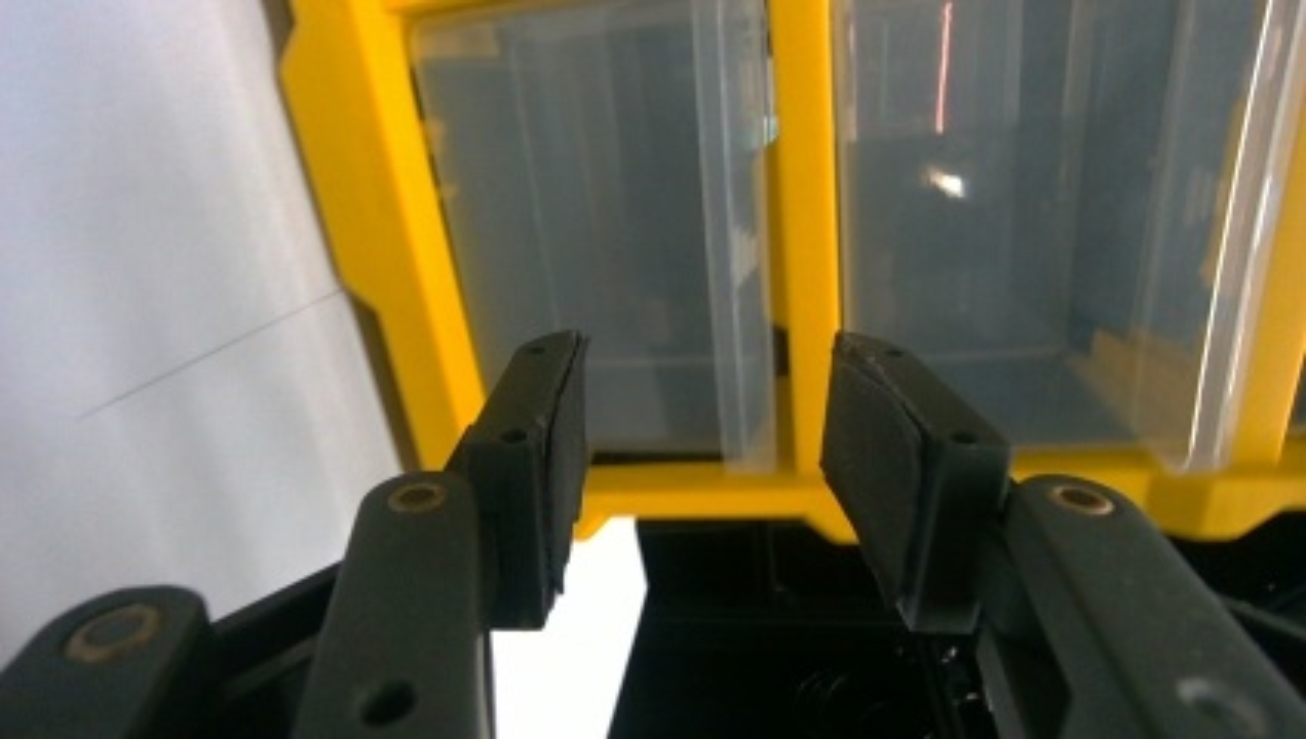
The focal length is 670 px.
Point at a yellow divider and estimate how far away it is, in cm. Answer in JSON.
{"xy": [805, 232], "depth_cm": 14.8}
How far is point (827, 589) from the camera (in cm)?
123.3
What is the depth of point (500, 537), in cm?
7.5
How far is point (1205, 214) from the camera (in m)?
0.140
